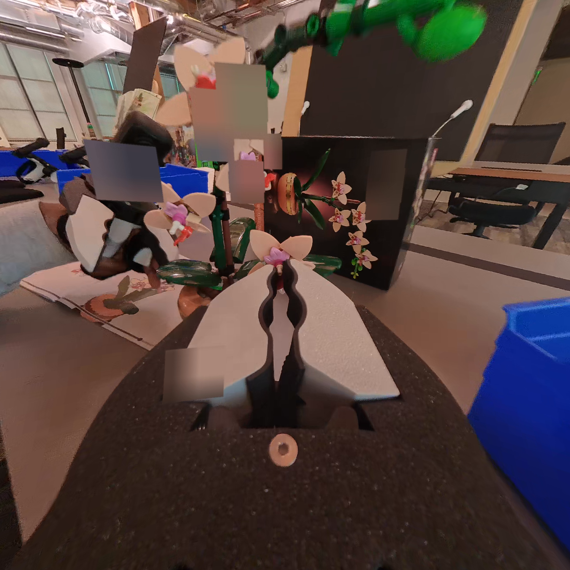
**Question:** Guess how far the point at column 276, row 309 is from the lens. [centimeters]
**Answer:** 30.6

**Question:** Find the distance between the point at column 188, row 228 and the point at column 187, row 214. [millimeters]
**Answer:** 10

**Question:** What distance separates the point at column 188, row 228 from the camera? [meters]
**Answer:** 0.180

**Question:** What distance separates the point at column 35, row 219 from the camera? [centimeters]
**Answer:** 25.7

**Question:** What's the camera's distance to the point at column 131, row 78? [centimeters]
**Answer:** 104.5

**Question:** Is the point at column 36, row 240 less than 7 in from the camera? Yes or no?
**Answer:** no

